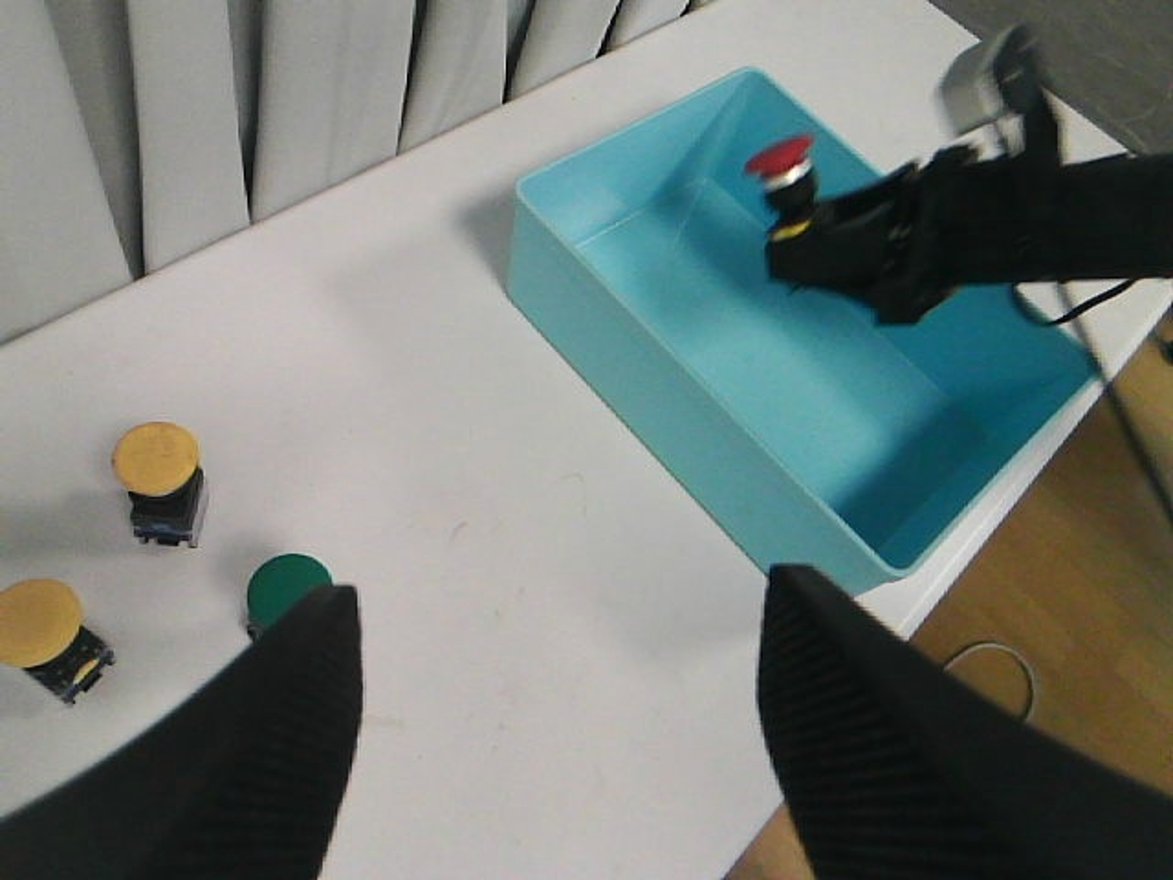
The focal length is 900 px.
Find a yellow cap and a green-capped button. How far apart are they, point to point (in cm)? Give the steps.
Yellow cap: pixel (156, 453), depth ≈ 44.2 cm
Green-capped button: pixel (286, 576), depth ≈ 42.9 cm
Gap in the image plane ≈ 8.9 cm
Depth gap = 44.2 - 42.9 = 1.3 cm
Straight-line distance = √(gap in the image plane² + depth gap²) = √(8.9² + 1.3²) = 9.0 cm
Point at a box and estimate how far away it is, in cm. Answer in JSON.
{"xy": [836, 439], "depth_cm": 62.7}
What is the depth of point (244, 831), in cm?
7.7
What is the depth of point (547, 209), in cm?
58.5
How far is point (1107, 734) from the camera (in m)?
1.427
